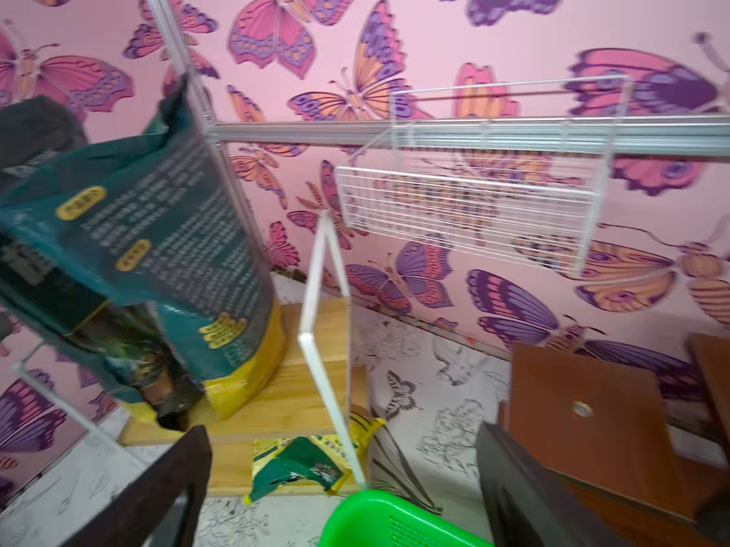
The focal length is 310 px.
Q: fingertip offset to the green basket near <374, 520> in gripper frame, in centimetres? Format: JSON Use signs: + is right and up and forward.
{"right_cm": 3.7, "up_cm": -35.5, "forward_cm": 15.5}
